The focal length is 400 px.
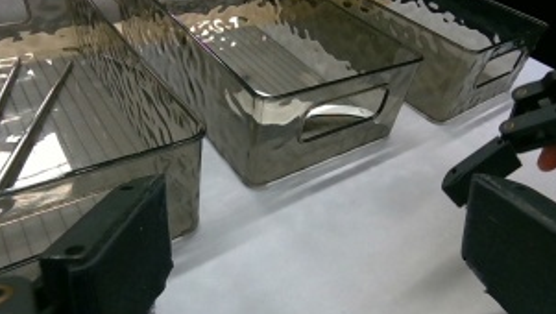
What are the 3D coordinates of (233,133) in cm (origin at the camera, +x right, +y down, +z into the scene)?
(-3.0, -1.6, 27.5)

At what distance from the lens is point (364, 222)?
0.901 ft

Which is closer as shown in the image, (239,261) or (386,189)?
(239,261)

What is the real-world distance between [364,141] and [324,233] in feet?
0.34

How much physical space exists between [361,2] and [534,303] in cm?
37.8

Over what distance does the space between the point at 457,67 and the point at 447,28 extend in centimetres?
17.5

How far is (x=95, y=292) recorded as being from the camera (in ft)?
0.20

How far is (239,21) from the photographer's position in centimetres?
48.3

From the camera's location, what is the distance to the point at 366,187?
0.989 feet

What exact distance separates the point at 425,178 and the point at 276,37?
9.38 inches

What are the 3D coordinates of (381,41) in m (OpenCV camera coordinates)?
(0.087, -0.097, 0.337)

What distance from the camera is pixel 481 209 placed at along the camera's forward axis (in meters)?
0.09

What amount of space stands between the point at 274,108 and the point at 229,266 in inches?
3.84

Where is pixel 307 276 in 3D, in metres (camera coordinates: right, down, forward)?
(0.018, 0.071, 0.237)

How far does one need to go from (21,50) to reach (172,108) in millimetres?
230

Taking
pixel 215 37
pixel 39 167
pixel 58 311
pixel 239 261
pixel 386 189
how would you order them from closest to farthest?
pixel 58 311 → pixel 239 261 → pixel 39 167 → pixel 386 189 → pixel 215 37

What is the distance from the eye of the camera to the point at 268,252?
0.25m

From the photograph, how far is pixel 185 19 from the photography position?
45.1 centimetres

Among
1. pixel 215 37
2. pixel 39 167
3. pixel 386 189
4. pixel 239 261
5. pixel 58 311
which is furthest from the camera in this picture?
pixel 215 37

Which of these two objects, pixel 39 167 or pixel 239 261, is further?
pixel 39 167

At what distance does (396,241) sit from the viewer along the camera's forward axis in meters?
0.27

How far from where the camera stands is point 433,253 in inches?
10.33

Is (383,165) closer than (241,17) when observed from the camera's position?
Yes
